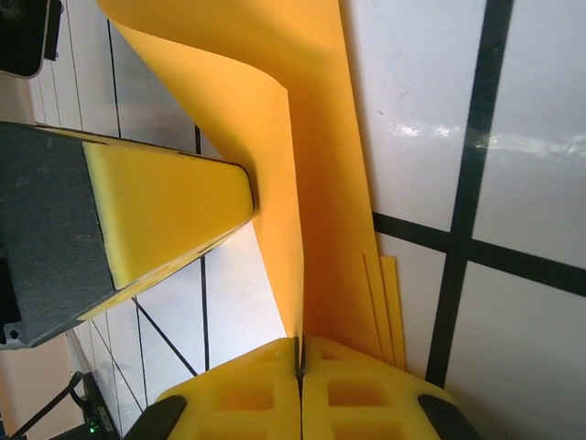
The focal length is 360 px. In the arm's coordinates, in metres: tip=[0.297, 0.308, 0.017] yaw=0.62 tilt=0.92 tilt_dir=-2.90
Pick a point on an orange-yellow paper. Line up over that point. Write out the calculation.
Orange-yellow paper: pixel (257, 71)
Spot straight below the gripper: (321, 348)
Offset right in the picture ≈ -0.007 m
Offset up in the picture ≈ 0.070 m
Picture right, in the arm's axes = (cos(yaw), sin(yaw)) = (cos(0.62), sin(0.62)) = (0.814, 0.581)
Picture up, in the arm's axes = (-sin(yaw), cos(yaw)) = (-0.581, 0.814)
Move = offset right × picture right + offset up × picture up = -0.007 × (0.814, 0.581) + 0.070 × (-0.581, 0.814) = (-0.046, 0.053) m
Target = tip + move = (0.297, 0.308) + (-0.046, 0.053) = (0.251, 0.361) m
Distance to move = √((-0.046)² + 0.053²) = 0.070 m
Lined up before moving (within 0.02 m)? 0.070 ≥ 0.02, so no
